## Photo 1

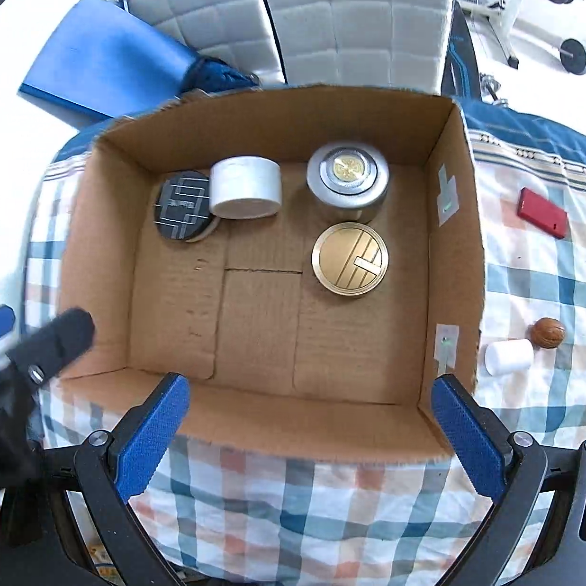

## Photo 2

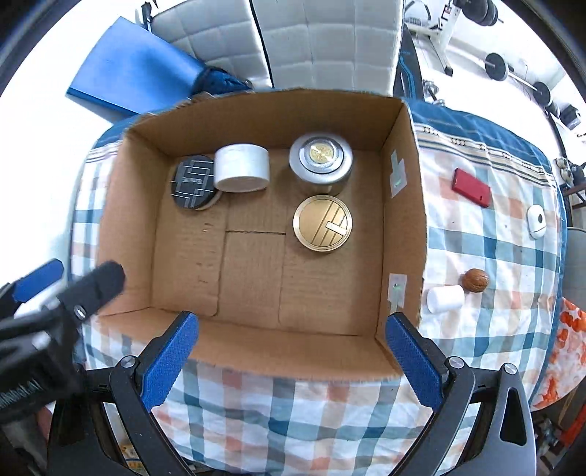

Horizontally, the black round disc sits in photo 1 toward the left.
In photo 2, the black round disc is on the left.
